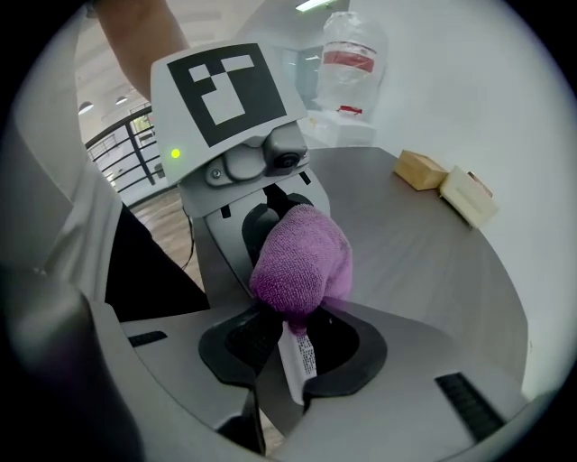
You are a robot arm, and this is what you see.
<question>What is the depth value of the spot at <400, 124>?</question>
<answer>roughly 0.417 m</answer>
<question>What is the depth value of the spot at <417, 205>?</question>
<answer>roughly 0.279 m</answer>
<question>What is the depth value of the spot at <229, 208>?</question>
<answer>roughly 0.106 m</answer>
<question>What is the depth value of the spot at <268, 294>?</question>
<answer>roughly 0.067 m</answer>
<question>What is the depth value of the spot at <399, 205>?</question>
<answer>roughly 0.265 m</answer>
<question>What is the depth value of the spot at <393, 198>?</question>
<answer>roughly 0.280 m</answer>
